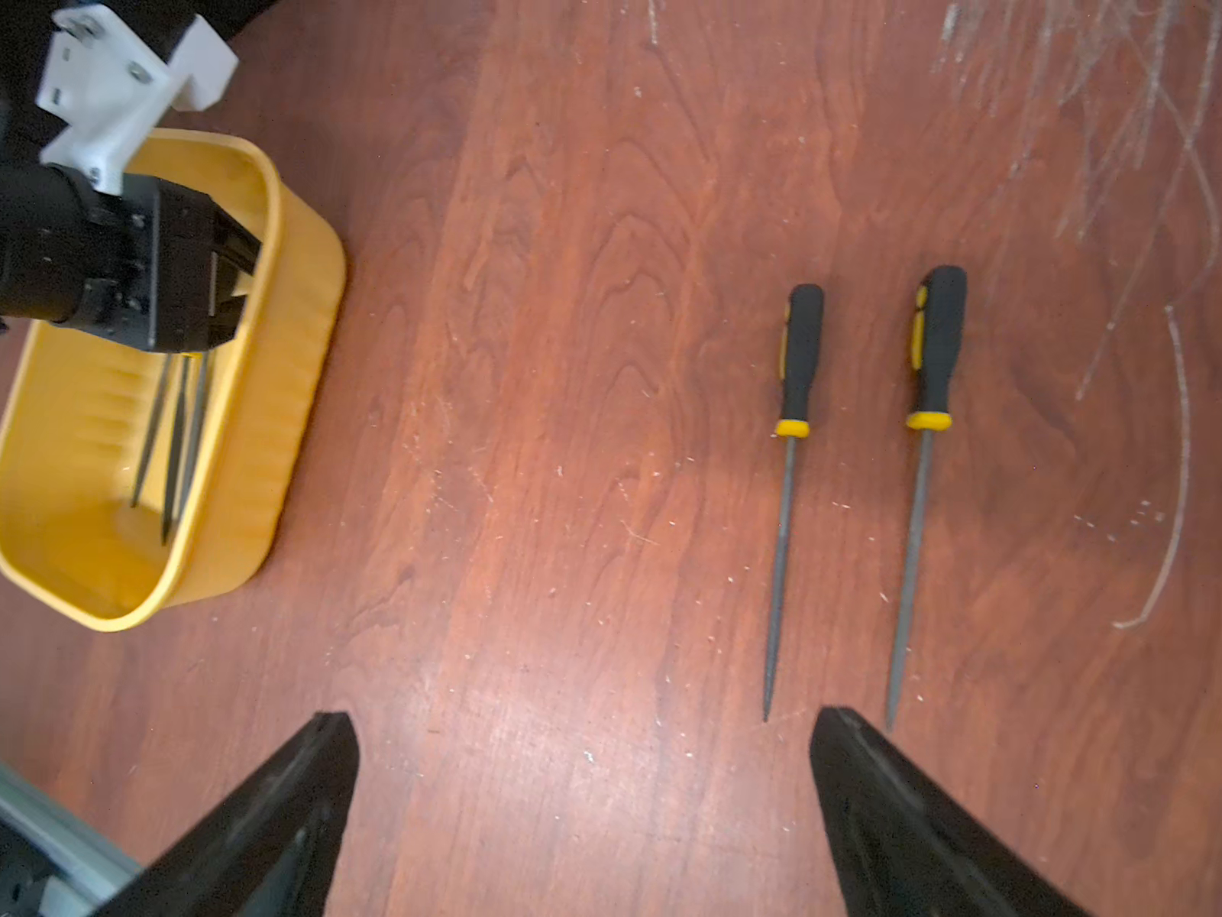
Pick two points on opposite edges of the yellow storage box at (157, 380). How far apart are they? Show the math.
Actual span ≈ 17.2 cm
Edges: (27, 341), (304, 426)
Span in pixels = √((304 - 27)² + (426 - 341)²) = 290 px
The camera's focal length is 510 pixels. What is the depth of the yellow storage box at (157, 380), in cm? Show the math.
Depth = focal length · actual span / span in pixels = 510 · 17.2 / 290 = 30.2 cm
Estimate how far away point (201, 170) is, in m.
0.295
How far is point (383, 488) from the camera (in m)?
0.289
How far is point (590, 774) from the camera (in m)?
0.240
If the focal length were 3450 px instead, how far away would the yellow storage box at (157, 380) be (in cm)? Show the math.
Depth = focal length · actual span / span in pixels = 3450 · 17.2 / 290 = 204.6 cm
